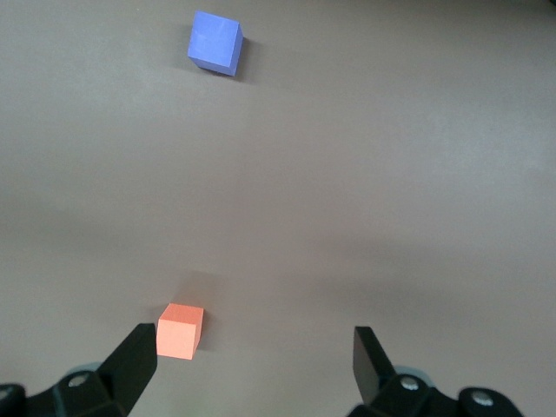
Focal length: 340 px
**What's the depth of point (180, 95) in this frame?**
20.6 in.

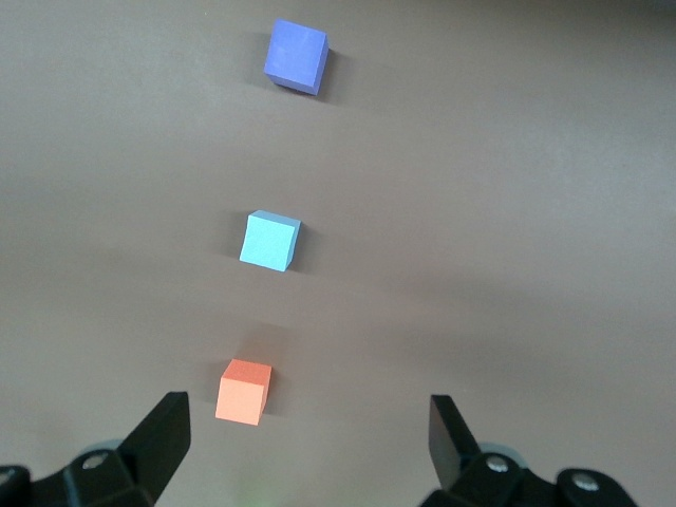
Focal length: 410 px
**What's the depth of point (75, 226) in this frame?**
22.5 in.

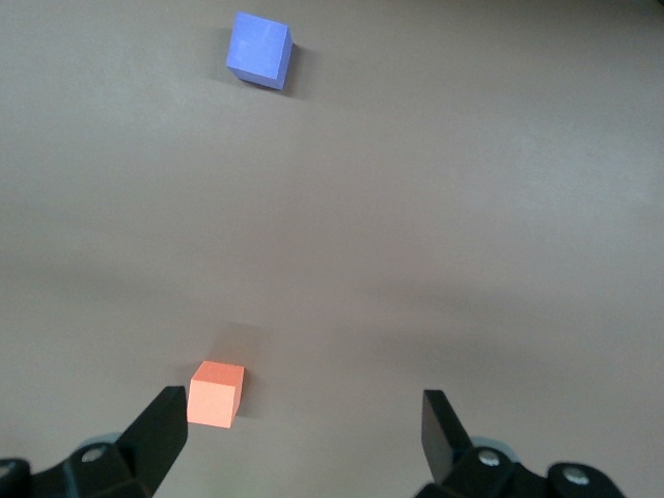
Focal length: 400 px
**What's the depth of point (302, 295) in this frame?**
22.5 in.

